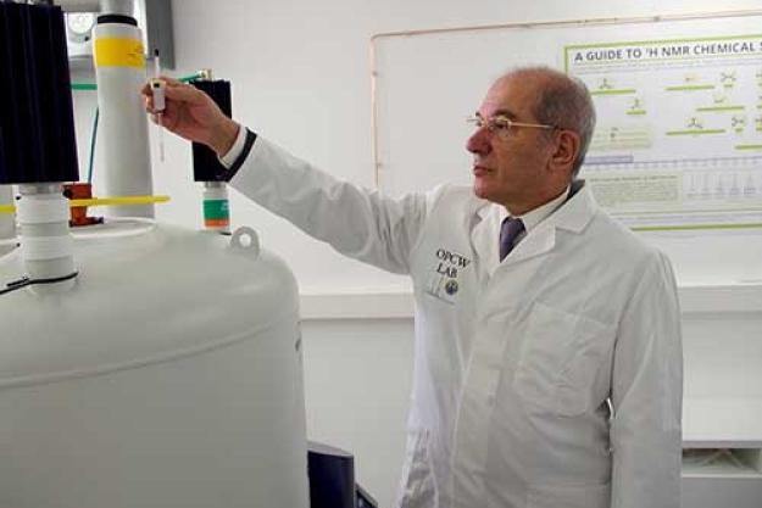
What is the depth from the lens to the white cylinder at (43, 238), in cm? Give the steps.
Opposite edges: (39, 183), (50, 280)
Actual span across the line of sight ≈ 9.0 cm
Span in the image = sqrt((50 - 39)^2 + (280 - 183)^2) = 98 px
Focal length ≈ 620 px
Distance = focal length * actual span / span in the image = 620 * 9.0 / 98 = 56.9 cm
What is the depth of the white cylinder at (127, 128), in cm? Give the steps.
Opposite edges: (117, 13), (128, 217)
Actual span across the line of sight ≈ 28.0 cm
Span in the image = sqrt((128 - 117)^2 + (217 - 13)^2) = 204 px
Distance = focal length * actual span / span in the image = 620 * 28.0 / 204 = 85.1 cm
